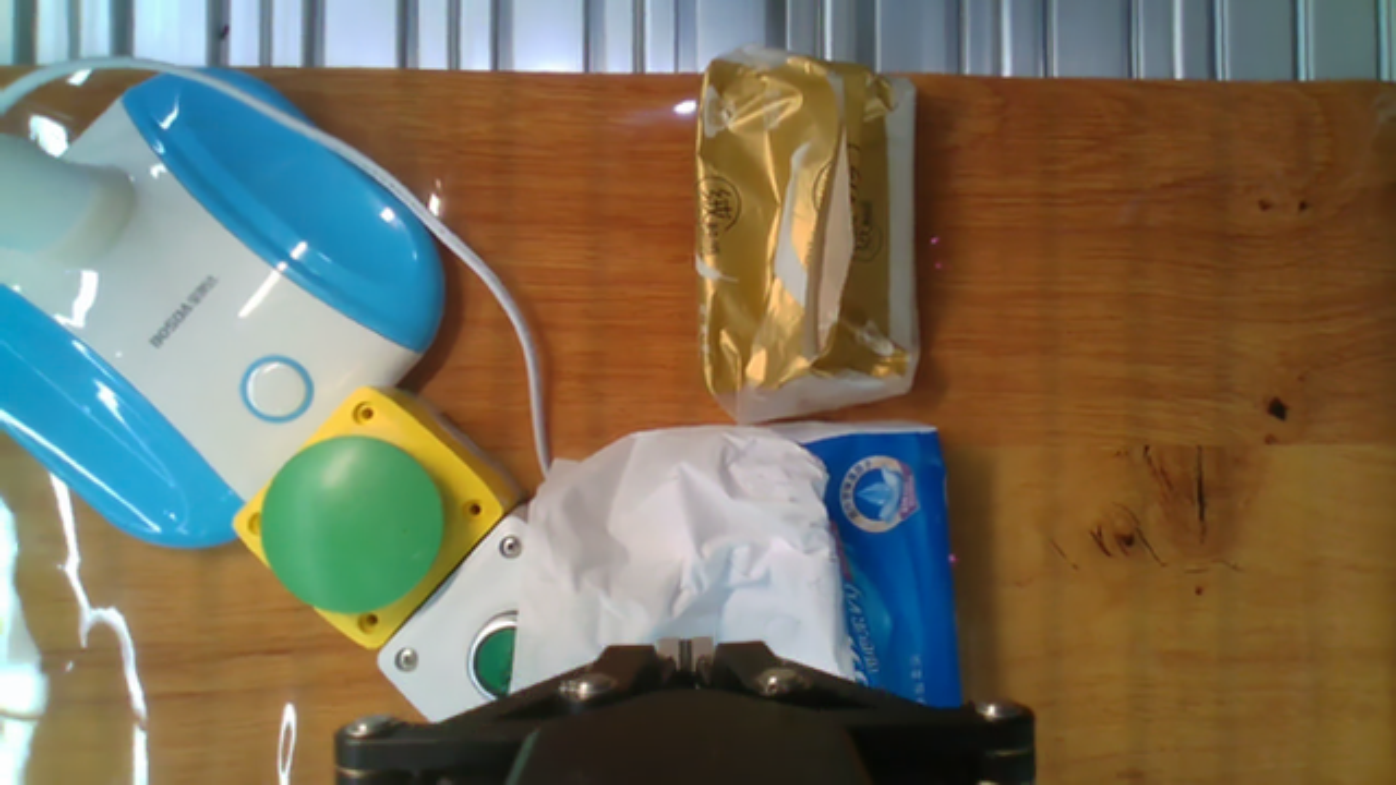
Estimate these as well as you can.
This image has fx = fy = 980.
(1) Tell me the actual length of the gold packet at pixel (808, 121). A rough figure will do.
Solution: Approximately 141 mm
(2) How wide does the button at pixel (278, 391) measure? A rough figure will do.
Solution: Approximately 26 mm
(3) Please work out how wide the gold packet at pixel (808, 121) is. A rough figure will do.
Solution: Approximately 91 mm
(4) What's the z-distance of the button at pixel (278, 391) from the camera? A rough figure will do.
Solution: Approximately 388 mm
